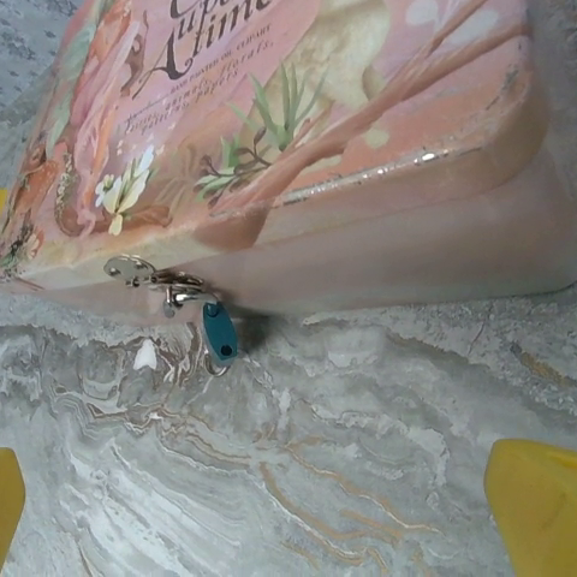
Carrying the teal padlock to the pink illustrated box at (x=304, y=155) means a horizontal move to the right in the frame.
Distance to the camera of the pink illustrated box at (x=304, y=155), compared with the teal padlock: closer.
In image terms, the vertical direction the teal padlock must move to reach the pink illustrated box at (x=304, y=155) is up.
